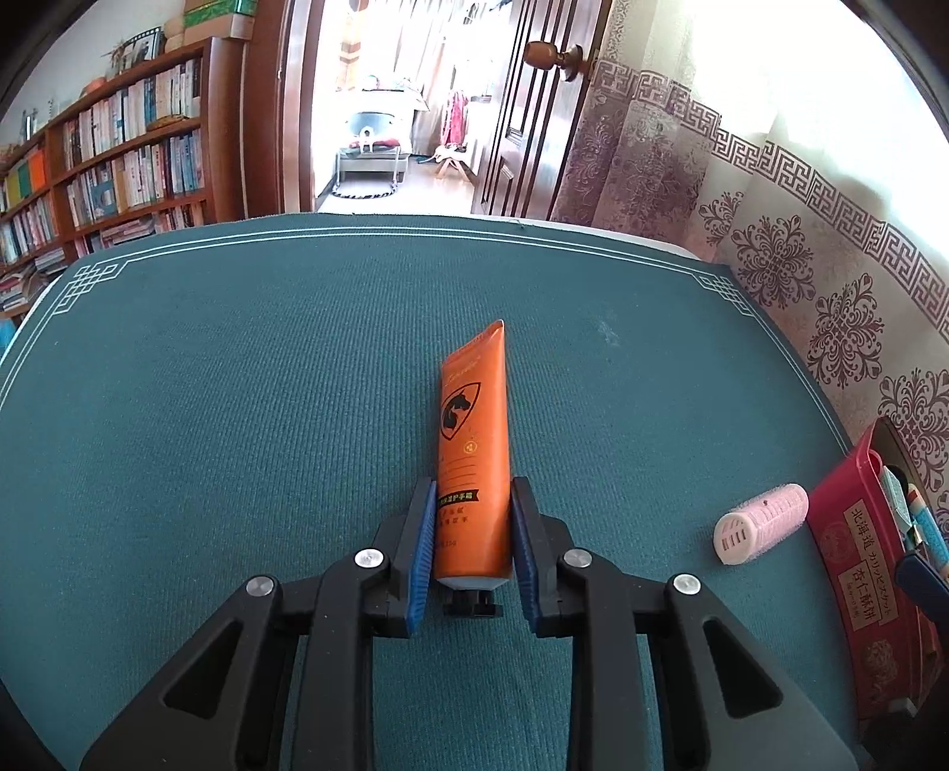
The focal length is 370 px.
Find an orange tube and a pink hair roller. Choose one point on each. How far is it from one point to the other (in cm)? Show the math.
Orange tube: pixel (473, 539), depth: about 10.1 cm
Pink hair roller: pixel (769, 518), depth: about 11.7 cm
Difference in the image plane: about 13.7 cm
Depth difference = 11.7 - 10.1 = 1.6 cm
Total distance = sqrt(difference in the image plane^2 + depth difference^2) = sqrt(13.7^2 + 1.6^2) = 13.8 cm
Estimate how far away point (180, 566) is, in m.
0.090
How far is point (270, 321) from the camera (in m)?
0.175
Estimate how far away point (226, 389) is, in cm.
14.3
